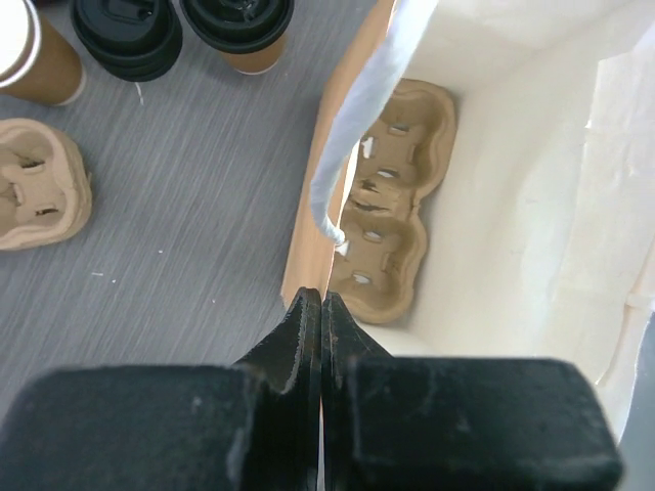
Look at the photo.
Tell me the distance between the surface at column 497, row 291 and the surface at column 5, row 367.
a) 23.2 cm
b) 11.6 cm
c) 46.6 cm
c) 46.6 cm
Checking: how far is the surface at column 157, row 252 from my camera right now?
a) 59.3 cm
b) 40.4 cm
b) 40.4 cm
Given the surface at column 377, row 185 and the surface at column 280, row 190, return the one farther from the camera.
a) the surface at column 377, row 185
b) the surface at column 280, row 190
b) the surface at column 280, row 190
I'm trying to tell which is farther from the camera, the surface at column 67, row 324 or the surface at column 497, row 291.
a) the surface at column 497, row 291
b) the surface at column 67, row 324
b) the surface at column 67, row 324
Where along the depth axis is the surface at column 163, row 160, counting from the camera?
a) 40.0 cm
b) 87.8 cm
c) 192.8 cm
d) 422.9 cm
a) 40.0 cm
Estimate the distance between the camera and the surface at column 5, row 367.
a) 80.4 cm
b) 40.1 cm
c) 161.2 cm
d) 323.3 cm
b) 40.1 cm
Estimate the real-world distance between the surface at column 67, row 324 and the surface at column 157, row 252.
a) 5.8 cm
b) 47.7 cm
c) 23.7 cm
d) 11.7 cm
d) 11.7 cm
